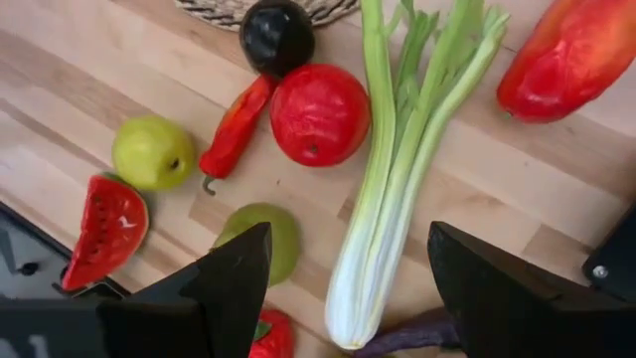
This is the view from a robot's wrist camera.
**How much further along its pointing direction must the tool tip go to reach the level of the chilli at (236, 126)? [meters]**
That'd be 0.207 meters.

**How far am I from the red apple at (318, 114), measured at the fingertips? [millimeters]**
It's 141 millimeters.

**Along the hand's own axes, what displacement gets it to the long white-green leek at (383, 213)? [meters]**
Go 0.041 meters right, 0.067 meters down and 0.149 meters forward.

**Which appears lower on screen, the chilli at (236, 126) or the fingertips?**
The fingertips are lower in the shot.

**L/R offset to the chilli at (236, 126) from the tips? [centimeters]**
That's 9.0 centimeters left.

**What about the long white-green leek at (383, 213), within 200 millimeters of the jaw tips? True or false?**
true

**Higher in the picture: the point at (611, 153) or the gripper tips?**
The point at (611, 153) is higher in the picture.

